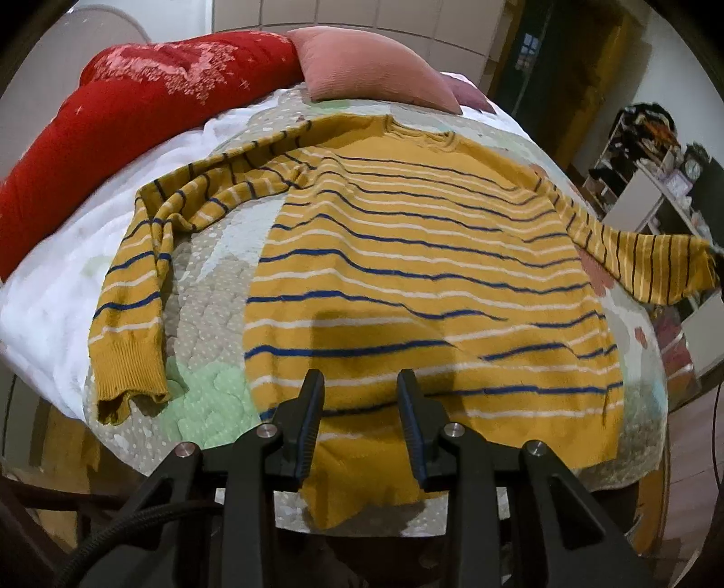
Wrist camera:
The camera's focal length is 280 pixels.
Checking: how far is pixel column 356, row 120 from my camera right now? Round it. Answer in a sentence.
Pixel column 356, row 120 has a depth from the camera of 37 cm.

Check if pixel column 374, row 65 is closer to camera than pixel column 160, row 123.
No.

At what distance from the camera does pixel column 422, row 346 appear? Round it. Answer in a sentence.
The distance from the camera to pixel column 422, row 346 is 19 cm.

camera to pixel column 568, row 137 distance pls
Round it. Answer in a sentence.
Pixel column 568, row 137 lies at roughly 168 cm from the camera.

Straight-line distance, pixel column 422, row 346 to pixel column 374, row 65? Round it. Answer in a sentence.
distance from pixel column 422, row 346 to pixel column 374, row 65 is roughly 64 cm

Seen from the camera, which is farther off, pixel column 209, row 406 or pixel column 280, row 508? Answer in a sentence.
Of pixel column 209, row 406 and pixel column 280, row 508, the camera is farther from pixel column 209, row 406.

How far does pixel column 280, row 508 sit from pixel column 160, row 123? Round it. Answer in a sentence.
Measured point to point, pixel column 160, row 123 and pixel column 280, row 508 are 55 cm apart.

